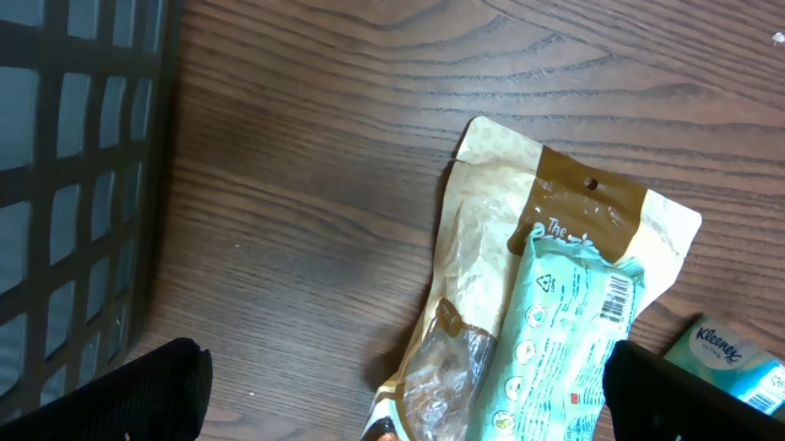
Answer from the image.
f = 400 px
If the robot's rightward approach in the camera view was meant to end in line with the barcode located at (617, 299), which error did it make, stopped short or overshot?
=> Stopped short.
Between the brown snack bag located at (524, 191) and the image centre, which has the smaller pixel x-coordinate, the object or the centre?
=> The centre.
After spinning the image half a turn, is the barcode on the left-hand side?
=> Yes.
